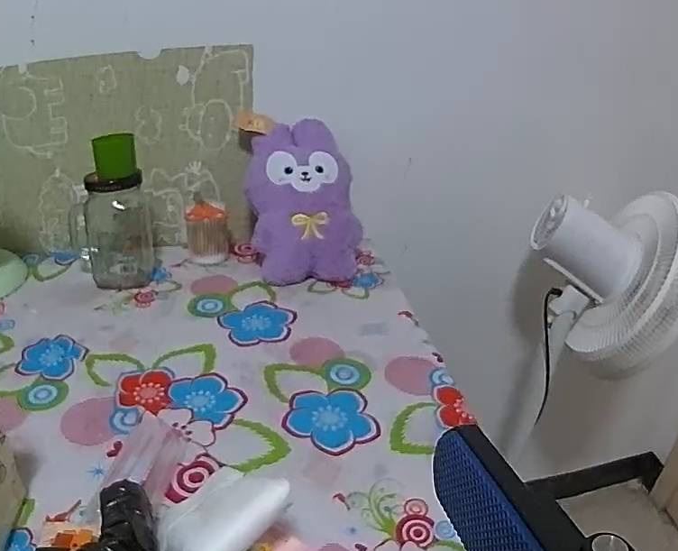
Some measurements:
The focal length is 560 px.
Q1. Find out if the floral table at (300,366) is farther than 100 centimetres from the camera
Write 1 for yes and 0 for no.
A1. 0

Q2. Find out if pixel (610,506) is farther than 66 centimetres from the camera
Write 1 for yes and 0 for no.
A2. 1

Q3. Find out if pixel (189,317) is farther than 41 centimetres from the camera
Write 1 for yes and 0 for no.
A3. 1

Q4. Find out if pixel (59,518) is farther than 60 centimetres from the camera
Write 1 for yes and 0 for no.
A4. 0

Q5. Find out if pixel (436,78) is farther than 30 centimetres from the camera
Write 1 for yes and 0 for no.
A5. 1

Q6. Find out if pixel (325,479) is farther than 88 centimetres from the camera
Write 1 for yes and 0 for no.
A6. 0

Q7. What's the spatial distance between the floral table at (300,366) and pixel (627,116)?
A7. 74 centimetres

